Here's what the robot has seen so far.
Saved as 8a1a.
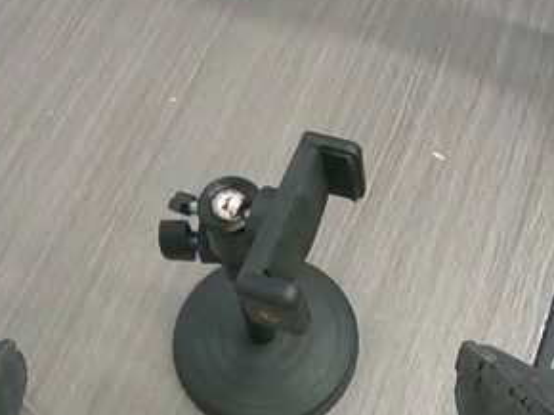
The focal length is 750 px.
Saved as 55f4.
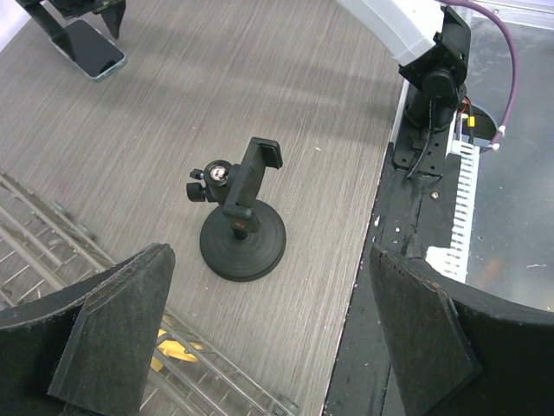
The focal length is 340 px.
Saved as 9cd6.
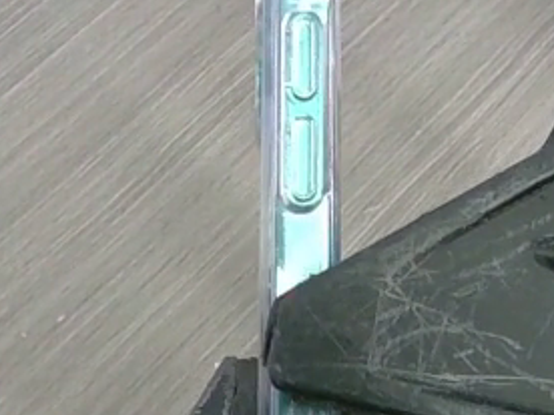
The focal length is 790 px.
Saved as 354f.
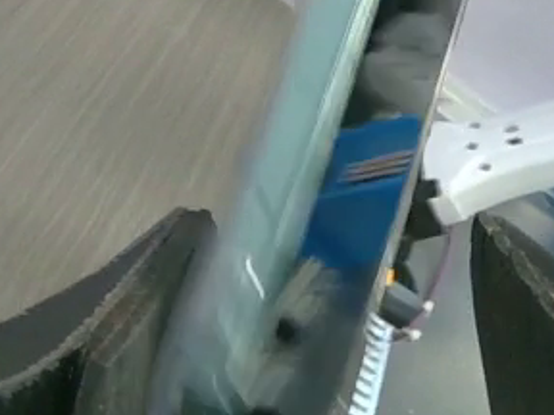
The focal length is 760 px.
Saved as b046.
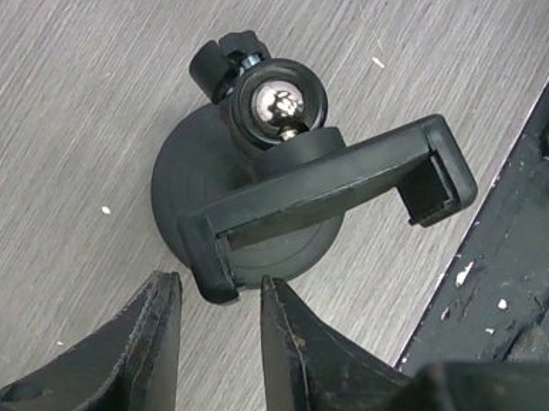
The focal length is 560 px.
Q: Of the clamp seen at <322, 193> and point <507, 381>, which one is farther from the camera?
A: the clamp seen at <322, 193>
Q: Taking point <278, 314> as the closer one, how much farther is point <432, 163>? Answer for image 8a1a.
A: ~23.5 cm
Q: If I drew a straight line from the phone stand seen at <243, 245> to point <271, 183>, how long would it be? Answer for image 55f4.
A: ~10.5 cm
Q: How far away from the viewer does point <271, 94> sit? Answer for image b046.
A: ~15.4 cm
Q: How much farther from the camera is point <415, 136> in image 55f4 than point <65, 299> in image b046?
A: 18.0 cm
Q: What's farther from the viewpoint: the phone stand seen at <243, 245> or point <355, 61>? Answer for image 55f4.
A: point <355, 61>
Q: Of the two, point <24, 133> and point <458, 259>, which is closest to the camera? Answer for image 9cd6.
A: point <458, 259>
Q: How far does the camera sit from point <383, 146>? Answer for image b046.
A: ~13.8 cm
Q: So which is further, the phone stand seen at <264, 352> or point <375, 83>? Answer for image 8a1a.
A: point <375, 83>
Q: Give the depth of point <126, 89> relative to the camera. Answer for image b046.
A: ~32.9 cm
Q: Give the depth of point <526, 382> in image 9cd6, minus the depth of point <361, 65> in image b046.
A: -24.8 cm
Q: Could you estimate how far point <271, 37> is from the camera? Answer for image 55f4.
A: ~60.1 cm
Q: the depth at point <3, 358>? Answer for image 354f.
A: ~8.0 cm
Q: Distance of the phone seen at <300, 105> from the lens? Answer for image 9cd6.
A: ~11.1 cm
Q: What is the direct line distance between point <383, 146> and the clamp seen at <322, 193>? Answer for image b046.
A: ~1.9 cm
